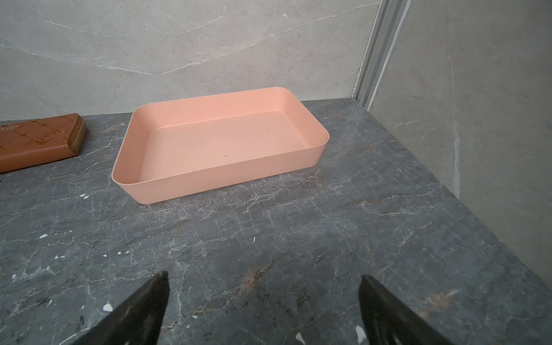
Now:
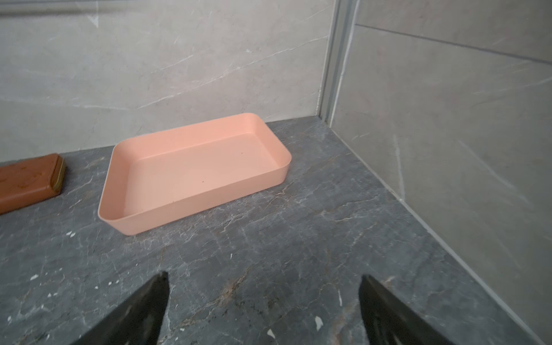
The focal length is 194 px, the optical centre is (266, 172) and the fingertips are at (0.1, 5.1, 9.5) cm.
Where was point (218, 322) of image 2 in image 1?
[237, 314]
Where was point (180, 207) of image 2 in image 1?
[198, 179]
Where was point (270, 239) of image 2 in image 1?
[300, 226]
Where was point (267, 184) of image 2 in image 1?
[297, 165]
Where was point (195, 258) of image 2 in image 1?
[213, 237]
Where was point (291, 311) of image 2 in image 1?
[325, 315]
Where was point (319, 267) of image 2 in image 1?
[360, 266]
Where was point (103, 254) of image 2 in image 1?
[115, 221]
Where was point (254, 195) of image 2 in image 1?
[281, 176]
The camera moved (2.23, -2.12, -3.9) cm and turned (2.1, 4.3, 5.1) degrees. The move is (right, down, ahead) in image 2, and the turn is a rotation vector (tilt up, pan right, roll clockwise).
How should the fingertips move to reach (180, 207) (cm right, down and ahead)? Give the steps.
In image 1: (198, 179)
Lens distortion: small, but non-square pixels can throw off triangulation
Depth ≈ 26.7 cm
Right of the camera ≈ -11.9 cm
Down from the camera ≈ 4.4 cm
From the fingertips = (right, down, depth) − fingertips = (-11.9, 4.4, 26.7) − (0.1, 5.1, 9.5) = (-12.0, -0.7, 17.2) cm
Between the fingers? no
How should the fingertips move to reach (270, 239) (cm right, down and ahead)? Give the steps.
In image 1: (300, 226)
Lens distortion: small
With the camera's turn undone = (300, 226) rotated by (-2.1, -4.3, -5.1) degrees = (290, 230)
Parallax in x = 290 − 270 = 20 px
Pixels from centre = 290 − 266 = 24 px
Depth = (focal length × move right − pixels from centre × move ahead) ÷ parallax = (194 × 2.23 − 24 × (-3.9)) ÷ 20 = (432.62 − (-93.6)) ÷ 20 = 526.22 ÷ 20 = 26.3 cm
Right of the camera ≈ 0.5 cm
Down from the camera ≈ 8.4 cm
From the fingertips = (right, down, depth) − fingertips = (0.5, 8.4, 26.3) − (0.1, 5.1, 9.5) = (0.4, 3.3, 16.8) cm
Between the fingers? no
